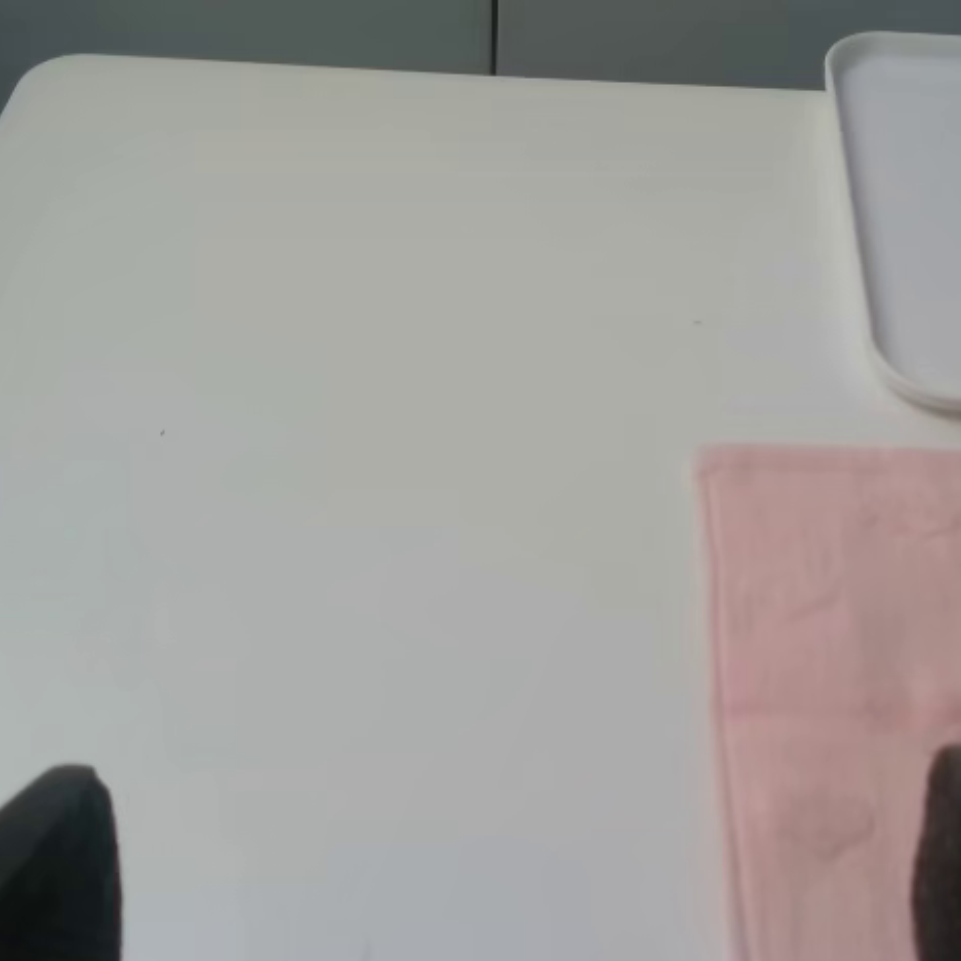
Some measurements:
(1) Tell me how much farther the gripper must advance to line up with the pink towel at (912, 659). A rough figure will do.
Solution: Roughly 23 cm
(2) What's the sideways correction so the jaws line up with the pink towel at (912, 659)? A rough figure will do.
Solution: Right by 13 cm
